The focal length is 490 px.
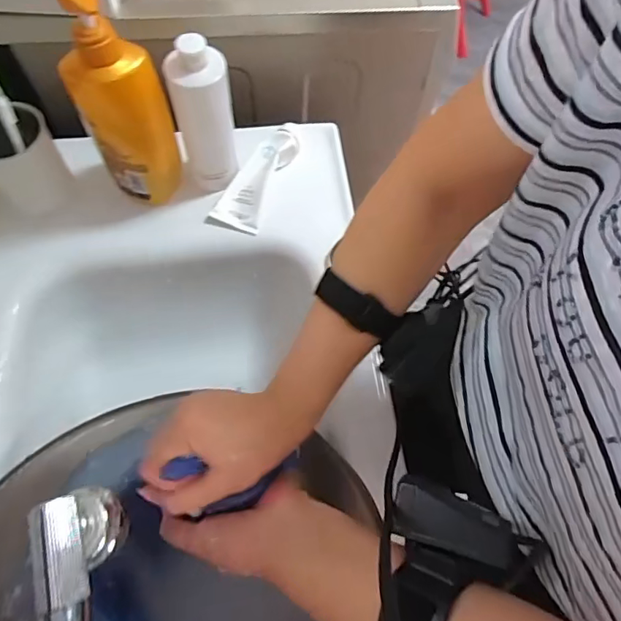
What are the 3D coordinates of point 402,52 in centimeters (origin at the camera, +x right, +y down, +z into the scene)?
(13.1, -37.1, 65.3)

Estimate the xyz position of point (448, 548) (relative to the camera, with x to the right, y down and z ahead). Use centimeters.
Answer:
(8.2, 13.8, 31.4)

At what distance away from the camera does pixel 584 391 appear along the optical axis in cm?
23.3

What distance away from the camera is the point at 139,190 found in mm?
560

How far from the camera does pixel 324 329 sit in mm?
370

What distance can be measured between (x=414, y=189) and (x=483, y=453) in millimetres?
204

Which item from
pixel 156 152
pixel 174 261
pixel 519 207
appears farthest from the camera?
pixel 174 261

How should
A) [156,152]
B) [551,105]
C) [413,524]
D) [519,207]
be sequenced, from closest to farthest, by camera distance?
[551,105] → [519,207] → [413,524] → [156,152]

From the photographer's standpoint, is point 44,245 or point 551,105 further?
point 44,245

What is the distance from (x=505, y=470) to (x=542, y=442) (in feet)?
0.244

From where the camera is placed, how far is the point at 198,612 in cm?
51.1

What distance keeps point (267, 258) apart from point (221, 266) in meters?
0.057

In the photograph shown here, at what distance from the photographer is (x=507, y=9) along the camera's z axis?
6.475ft

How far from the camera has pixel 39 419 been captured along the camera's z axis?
1.847ft

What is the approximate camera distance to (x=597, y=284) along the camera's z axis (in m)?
0.215

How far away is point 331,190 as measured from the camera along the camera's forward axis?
0.655m

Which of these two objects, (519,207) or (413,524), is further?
(413,524)

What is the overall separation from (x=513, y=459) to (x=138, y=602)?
0.375 meters

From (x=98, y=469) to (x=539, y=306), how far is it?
45.7 centimetres

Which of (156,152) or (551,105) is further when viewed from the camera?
(156,152)

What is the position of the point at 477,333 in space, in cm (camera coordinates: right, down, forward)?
(13.7, 1.6, 40.8)

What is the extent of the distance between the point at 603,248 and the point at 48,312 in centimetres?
55.0

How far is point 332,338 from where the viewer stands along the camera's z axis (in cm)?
36.9
